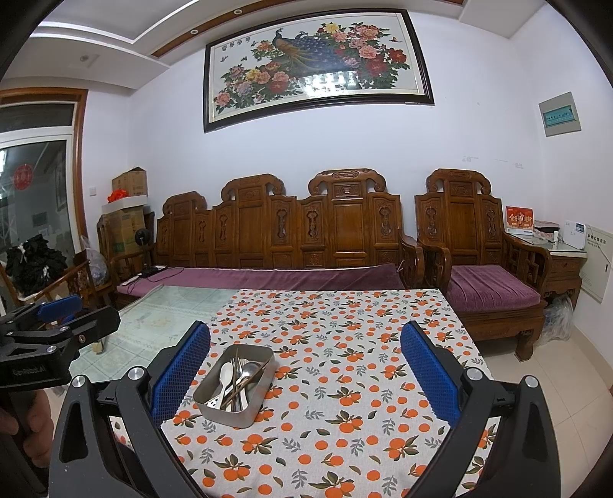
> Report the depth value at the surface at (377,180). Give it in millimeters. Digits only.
1460
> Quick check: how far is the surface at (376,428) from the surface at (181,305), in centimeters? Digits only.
87.4
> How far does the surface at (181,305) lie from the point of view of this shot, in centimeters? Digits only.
89.8
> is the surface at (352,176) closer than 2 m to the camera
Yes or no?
yes
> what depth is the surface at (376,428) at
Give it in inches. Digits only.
13.0
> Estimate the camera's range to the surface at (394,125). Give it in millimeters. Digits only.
1358
